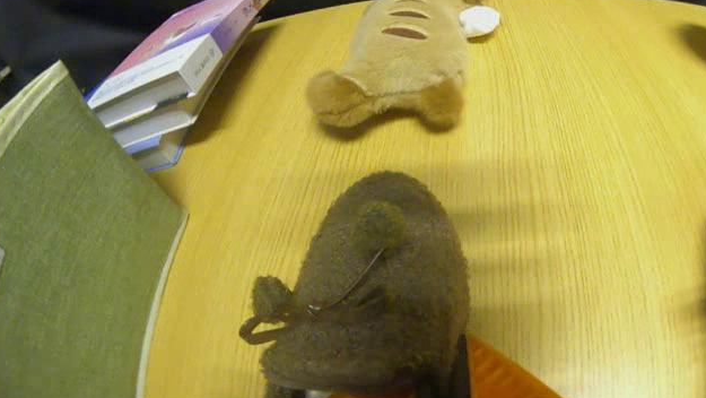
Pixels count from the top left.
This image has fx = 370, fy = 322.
How far is point (616, 256) from me, looking through this camera? No need to be exact.
Answer:
approx. 0.17 metres
Now find how far point (616, 256) is from point (267, 159). No need to be exact.
Answer:
approx. 0.28 metres
Depth reading at point (151, 257)? No need to be exact.
Answer:
approx. 0.26 metres
